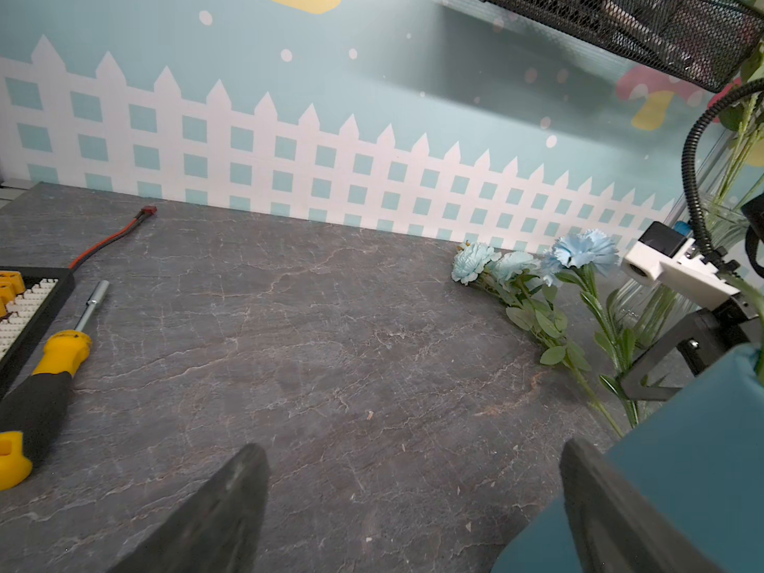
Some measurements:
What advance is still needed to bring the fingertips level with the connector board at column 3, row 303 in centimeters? Still 17.8 cm.
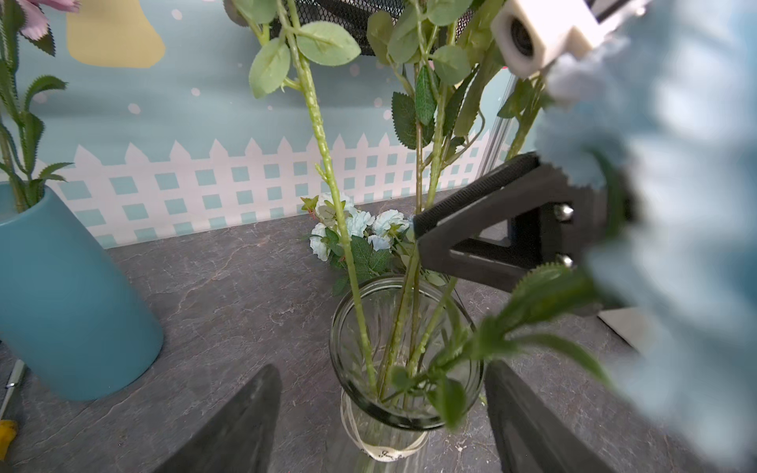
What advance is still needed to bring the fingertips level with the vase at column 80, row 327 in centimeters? Still 12.1 cm.
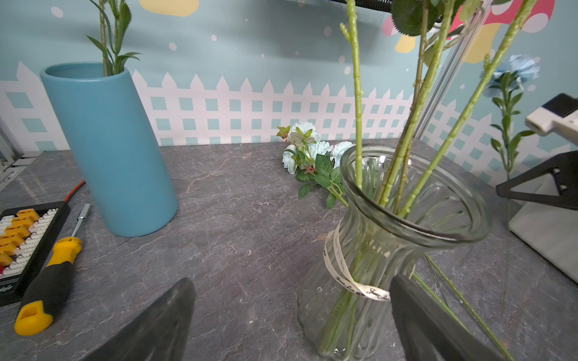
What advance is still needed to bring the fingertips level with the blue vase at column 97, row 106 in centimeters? Still 15.4 cm.
